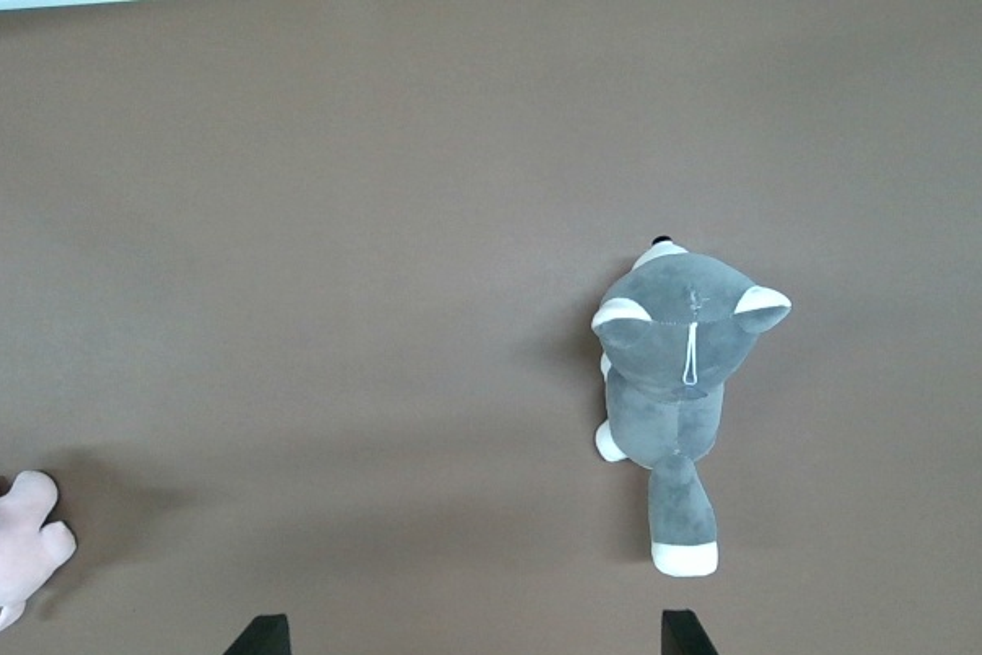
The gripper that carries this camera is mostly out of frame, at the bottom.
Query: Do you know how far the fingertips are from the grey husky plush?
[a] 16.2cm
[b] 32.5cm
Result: b
